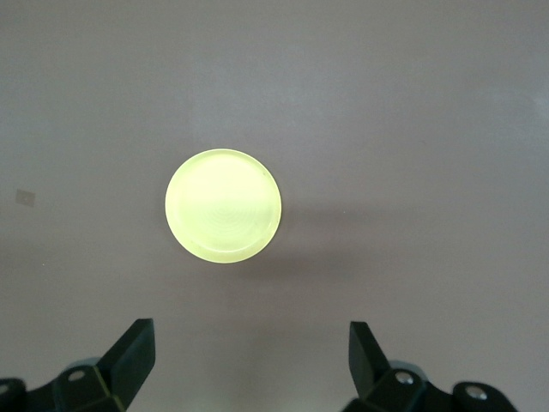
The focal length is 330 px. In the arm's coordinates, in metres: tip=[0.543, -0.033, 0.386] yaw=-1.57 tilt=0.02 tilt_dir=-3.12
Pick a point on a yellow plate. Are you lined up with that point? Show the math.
Yellow plate: at (223, 206)
Spot straight below the gripper: (267, 210)
Gap right in the picture ≈ -0.072 m
Gap up in the picture ≈ 0.008 m
Picture right, in the arm's axes = (cos(yaw), sin(yaw)) = (cos(-1.57), sin(-1.57)) = (0.001, -1.000)
Picture up, in the arm's axes = (-sin(yaw), cos(yaw)) = (1.000, 0.001)
Move = gap right · picture right + gap up · picture up = -0.072 · (0.001, -1.000) + 0.008 · (1.000, 0.001) = (0.008, 0.072) m
Target = tip + move = (0.543, -0.033) + (0.008, 0.072) = (0.551, 0.039) m
Distance to move = √(0.008² + 0.072²) = 0.072 m
Lined up (within 0.02 m)? 0.072 ≥ 0.02, so no
